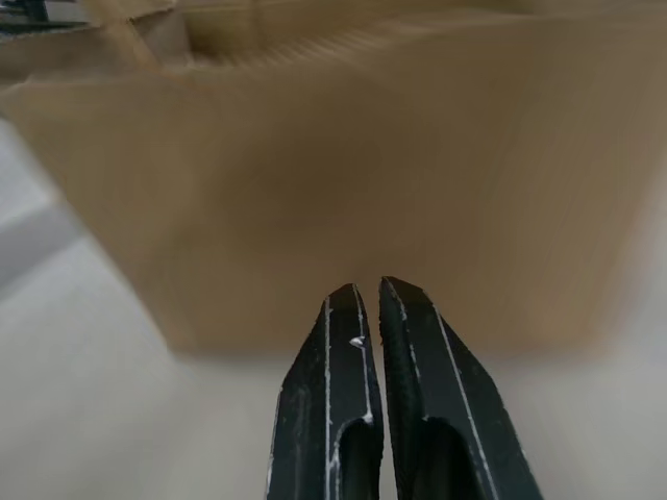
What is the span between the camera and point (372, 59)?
82mm

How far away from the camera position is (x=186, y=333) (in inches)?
6.07

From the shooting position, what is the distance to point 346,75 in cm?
8.4

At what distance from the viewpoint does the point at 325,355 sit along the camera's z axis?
6.7 cm

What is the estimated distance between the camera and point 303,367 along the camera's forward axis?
6.6 centimetres

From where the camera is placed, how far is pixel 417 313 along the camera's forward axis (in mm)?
75

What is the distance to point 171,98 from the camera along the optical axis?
9.2cm

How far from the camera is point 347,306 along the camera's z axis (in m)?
0.078
